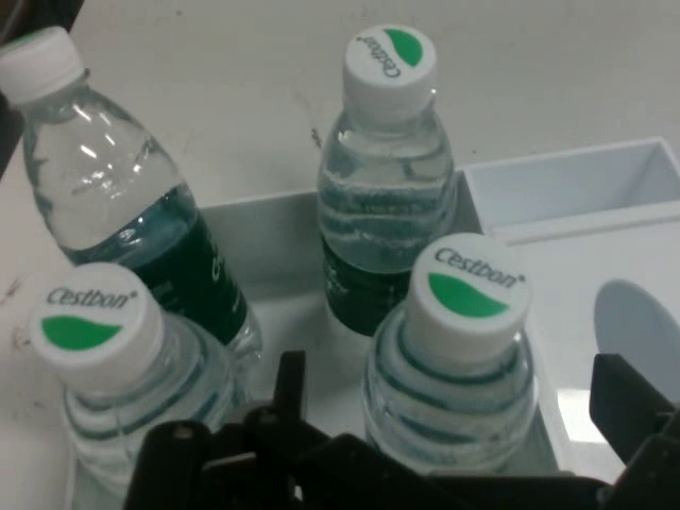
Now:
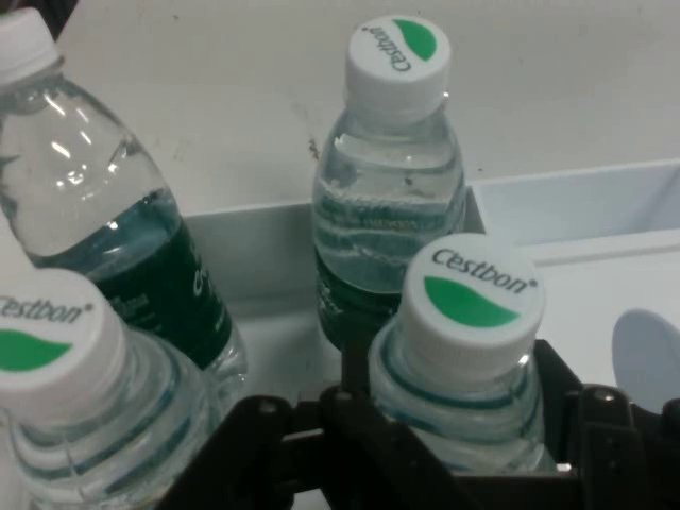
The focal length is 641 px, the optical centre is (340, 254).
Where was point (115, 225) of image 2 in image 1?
[141, 220]
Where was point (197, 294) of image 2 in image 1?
[215, 280]
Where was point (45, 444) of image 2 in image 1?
[97, 409]
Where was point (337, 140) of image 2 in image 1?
[340, 135]
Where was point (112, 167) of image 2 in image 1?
[136, 167]
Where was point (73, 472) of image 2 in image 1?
[121, 432]
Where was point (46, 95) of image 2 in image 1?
[74, 105]
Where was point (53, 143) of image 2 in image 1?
[82, 147]
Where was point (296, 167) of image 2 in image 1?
[300, 155]
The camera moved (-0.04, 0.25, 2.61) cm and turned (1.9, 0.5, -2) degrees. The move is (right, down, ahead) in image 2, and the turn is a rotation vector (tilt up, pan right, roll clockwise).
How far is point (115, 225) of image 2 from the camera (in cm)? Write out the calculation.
Same point in image 1: (141, 220)
Lens distortion: small
Corrected for the turn = (141, 220) rotated by (-1.9, -0.5, 2) degrees = (136, 234)
Disparity in x = 136 - 115 = 21 px
Pixels from centre = 136 - 340 = -204 px
Depth = (focal length * move right - pixels from centre * move ahead) / disparity = (641 * (-0.04) - (-204) * 2.61) / 21 = (-25.64 - (-532.44)) / 21 = 506.8 / 21 = 24.1 cm
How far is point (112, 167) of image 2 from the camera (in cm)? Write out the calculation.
Same point in image 1: (136, 167)
Lens distortion: small
Corrected for the turn = (136, 167) rotated by (-1.9, -0.5, 2) degrees = (133, 181)
Disparity in x = 133 - 112 = 21 px
Pixels from centre = 133 - 340 = -207 px
Depth = (focal length * move right - pixels from centre * move ahead) / disparity = (641 * (-0.04) - (-207) * 2.61) / 21 = (-25.64 - (-540.27)) / 21 = 514.63 / 21 = 24.5 cm
